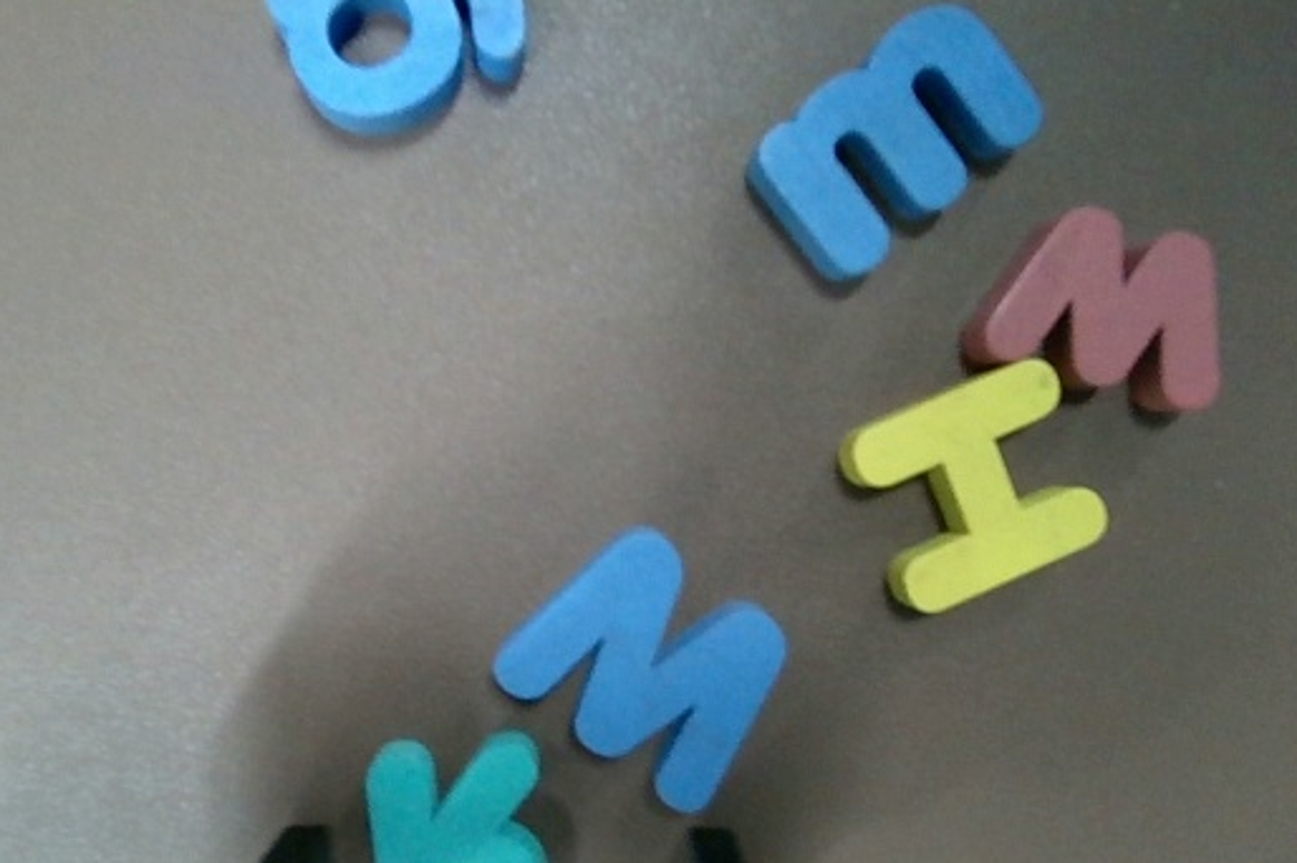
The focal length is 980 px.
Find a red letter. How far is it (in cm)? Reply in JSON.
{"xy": [1098, 311], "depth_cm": 14.0}
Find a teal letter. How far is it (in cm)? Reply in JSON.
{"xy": [455, 854], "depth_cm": 14.6}
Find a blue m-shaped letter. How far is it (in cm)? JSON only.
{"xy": [892, 140], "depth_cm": 13.7}
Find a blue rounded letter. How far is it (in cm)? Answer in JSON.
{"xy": [394, 18], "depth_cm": 13.9}
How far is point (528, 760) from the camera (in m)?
0.145
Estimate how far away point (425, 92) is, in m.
0.134
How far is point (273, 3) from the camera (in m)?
0.132
